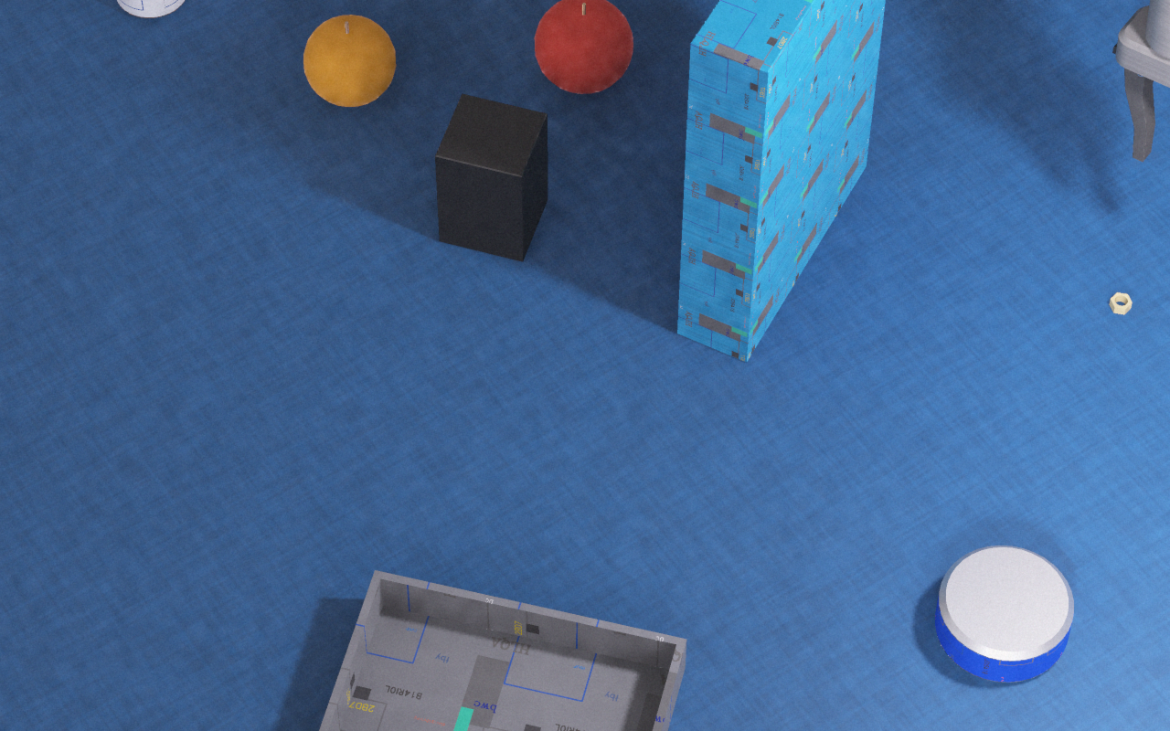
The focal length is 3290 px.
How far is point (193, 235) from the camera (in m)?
2.273
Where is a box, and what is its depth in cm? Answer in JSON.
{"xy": [492, 177], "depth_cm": 219.4}
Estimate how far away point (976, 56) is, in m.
2.372
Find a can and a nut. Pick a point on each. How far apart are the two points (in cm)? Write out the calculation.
Can: at (1004, 613), depth ≈ 205.5 cm
Nut: at (1122, 299), depth ≈ 223.9 cm
Gap in the image plane ≈ 22.6 cm
Depth gap = 223.9 - 205.5 = 18.4 cm
Total distance = √(gap in the image plane² + depth gap²) = √(22.6² + 18.4²) = 29.1 cm
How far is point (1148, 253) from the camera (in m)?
2.267
